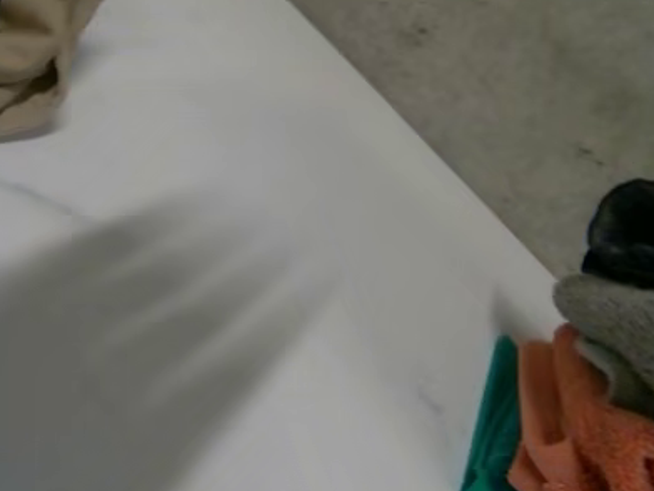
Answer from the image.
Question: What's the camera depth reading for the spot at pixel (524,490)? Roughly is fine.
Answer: 30 cm

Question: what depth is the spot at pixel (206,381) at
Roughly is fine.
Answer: 25 cm

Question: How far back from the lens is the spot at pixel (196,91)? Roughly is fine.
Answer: 40 cm

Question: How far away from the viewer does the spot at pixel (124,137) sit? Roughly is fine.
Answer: 31 cm

